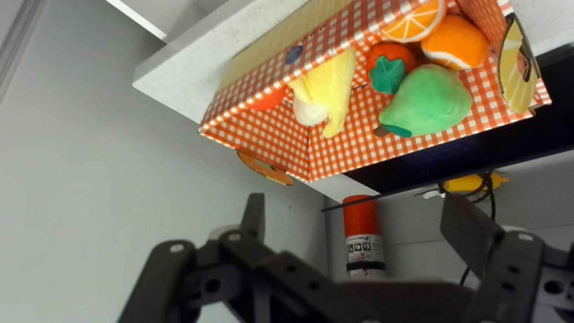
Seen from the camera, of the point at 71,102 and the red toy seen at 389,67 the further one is the point at 71,102.
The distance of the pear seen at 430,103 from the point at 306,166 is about 187 mm.
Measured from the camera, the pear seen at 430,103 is 285 mm away.
